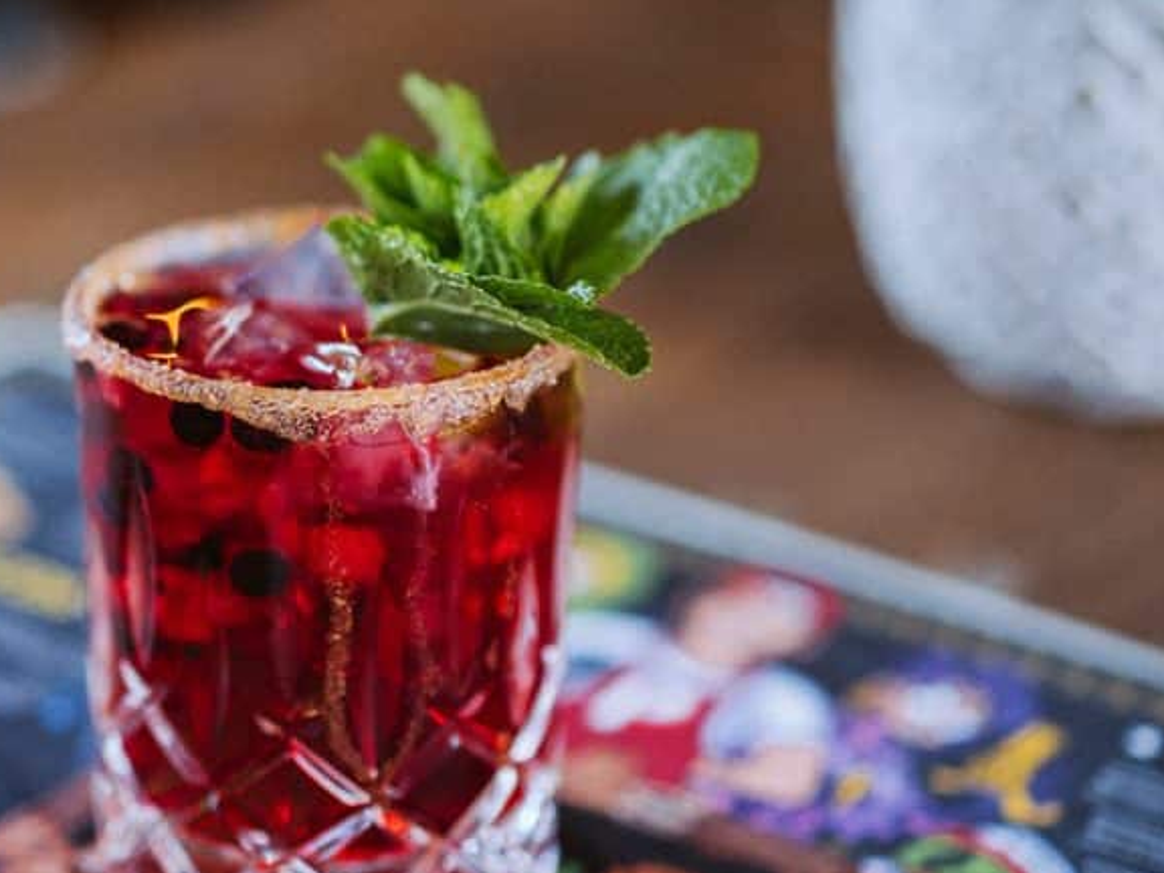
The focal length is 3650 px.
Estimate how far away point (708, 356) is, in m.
0.809
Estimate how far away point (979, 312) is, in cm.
75.1
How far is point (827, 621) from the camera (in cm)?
69.5
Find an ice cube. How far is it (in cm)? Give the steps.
Pixel: (304, 275)
Endpoints: (241, 277), (348, 275)
Span in pixels = √((348 - 241)² + (277 - 275)²) = 107 px
True span ≈ 1.8 cm
Distance from the camera = focal length · true span / span in pixels = 3650 · 1.8 / 107 = 61.4 cm
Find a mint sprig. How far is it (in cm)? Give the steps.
Pixel: (522, 231)
Endpoints: (336, 243), (750, 184)
Span in pixels = √((750 - 336)² + (243 - 184)²) = 418 px
True span ≈ 6.7 cm
Distance from the camera = focal length · true span / span in pixels = 3650 · 6.7 / 418 = 58.5 cm
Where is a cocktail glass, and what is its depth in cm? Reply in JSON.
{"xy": [320, 639], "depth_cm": 58.2}
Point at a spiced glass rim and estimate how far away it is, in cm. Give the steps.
Pixel: (287, 401)
Endpoints: (71, 281), (522, 407)
Span in pixels = √((522 - 71)² + (407 - 281)²) = 468 px
True span ≈ 7.3 cm
Distance from the camera = focal length · true span / span in pixels = 3650 · 7.3 / 468 = 56.9 cm
